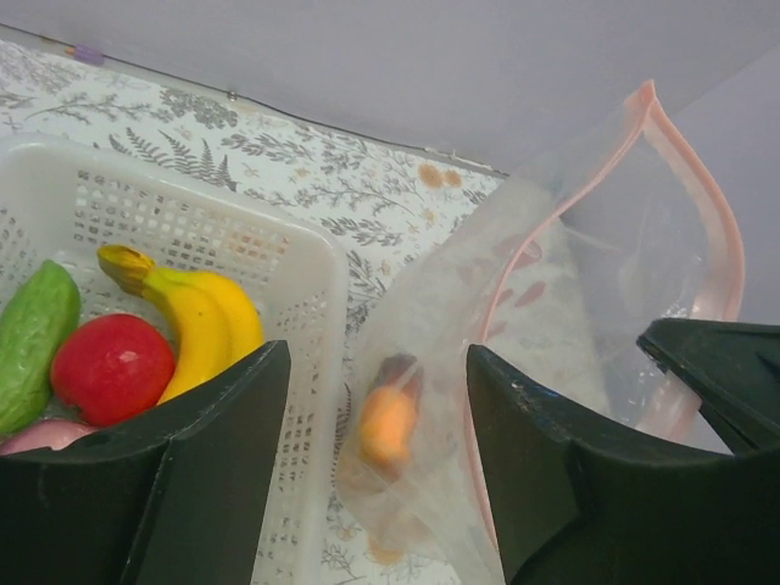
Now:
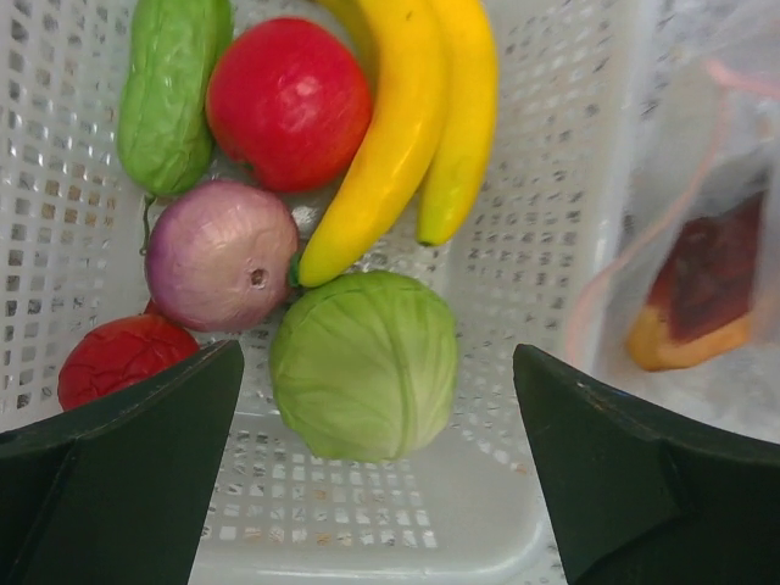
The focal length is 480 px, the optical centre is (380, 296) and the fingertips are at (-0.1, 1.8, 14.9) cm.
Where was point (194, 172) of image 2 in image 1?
[31, 415]
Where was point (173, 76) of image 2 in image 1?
[28, 349]
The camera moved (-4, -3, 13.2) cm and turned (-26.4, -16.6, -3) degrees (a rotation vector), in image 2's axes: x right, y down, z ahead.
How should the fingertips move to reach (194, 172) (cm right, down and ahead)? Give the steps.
Match in image 1: (31, 415)
Lens distortion: small, but the shift is too small to rely on once the turn is undone
Depth by eye: about 24.0 cm
Right of the camera = (x - centre x) * depth / focal length = (194 - 380) * 24.0 / 480 = -9.3 cm
Down from the camera = (y - centre y) * depth / focal length = (172 - 296) * 24.0 / 480 = -6.2 cm
From the fingertips = (right, down, depth) - fingertips = (-9.3, -6.2, 24.0) - (-0.1, 1.8, 14.9) = (-9.2, -8.0, 9.1) cm
If I closed now, would that point be between the fingertips? no
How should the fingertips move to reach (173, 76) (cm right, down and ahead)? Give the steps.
Match in image 1: (28, 349)
Lens distortion: small, but the shift is too small to rely on once the turn is undone
Depth by eye: about 22.1 cm
Right of the camera: about -9.7 cm
Down from the camera: about -10.3 cm
From the fingertips = (right, down, depth) - fingertips = (-9.7, -10.3, 22.1) - (-0.1, 1.8, 14.9) = (-9.6, -12.1, 7.2) cm
If I closed now, would that point be between the fingertips? no
